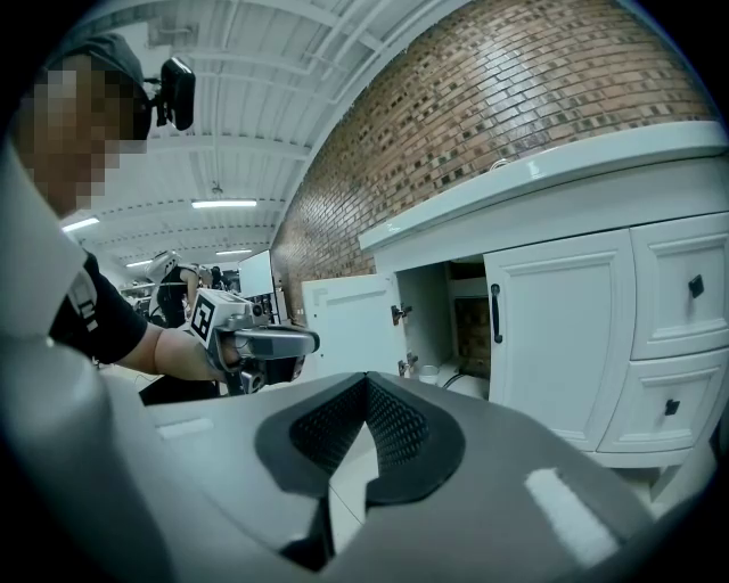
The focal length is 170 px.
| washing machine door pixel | Washing machine door not visible |
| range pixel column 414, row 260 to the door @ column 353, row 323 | 0.233 metres |
